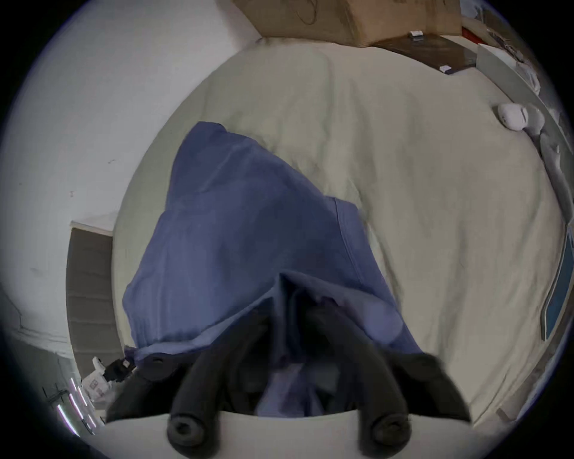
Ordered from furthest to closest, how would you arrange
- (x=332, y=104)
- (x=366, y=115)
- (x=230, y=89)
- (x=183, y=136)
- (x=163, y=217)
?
1. (x=183, y=136)
2. (x=230, y=89)
3. (x=163, y=217)
4. (x=332, y=104)
5. (x=366, y=115)

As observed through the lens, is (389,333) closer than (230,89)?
Yes

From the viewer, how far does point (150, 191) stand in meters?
0.37

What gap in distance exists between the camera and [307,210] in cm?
15.1

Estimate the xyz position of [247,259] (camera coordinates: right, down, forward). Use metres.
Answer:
(-0.041, 0.031, 0.172)

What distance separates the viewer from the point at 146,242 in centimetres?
31.2

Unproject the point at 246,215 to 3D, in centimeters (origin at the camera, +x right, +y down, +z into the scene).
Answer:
(-4.4, -1.6, 18.2)

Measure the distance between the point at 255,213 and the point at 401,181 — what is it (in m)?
0.14

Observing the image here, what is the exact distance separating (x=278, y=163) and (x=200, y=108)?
39.2cm

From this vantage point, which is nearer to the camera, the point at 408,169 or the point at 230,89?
the point at 408,169

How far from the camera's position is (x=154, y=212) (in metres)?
0.32

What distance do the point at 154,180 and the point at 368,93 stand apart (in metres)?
0.53

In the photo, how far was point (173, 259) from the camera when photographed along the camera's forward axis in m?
0.22

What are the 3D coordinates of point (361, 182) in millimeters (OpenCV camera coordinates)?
(64, -41, 133)

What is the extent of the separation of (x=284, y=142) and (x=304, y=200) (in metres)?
0.08

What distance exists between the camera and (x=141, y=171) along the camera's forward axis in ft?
1.70

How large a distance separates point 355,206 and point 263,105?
214 millimetres

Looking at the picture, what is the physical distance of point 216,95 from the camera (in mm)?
324

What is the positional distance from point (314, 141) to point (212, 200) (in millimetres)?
147

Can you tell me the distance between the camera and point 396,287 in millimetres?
105

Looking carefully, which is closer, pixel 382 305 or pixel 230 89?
pixel 382 305

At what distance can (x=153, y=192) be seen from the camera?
0.35m

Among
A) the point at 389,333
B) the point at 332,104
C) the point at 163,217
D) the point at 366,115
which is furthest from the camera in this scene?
the point at 163,217
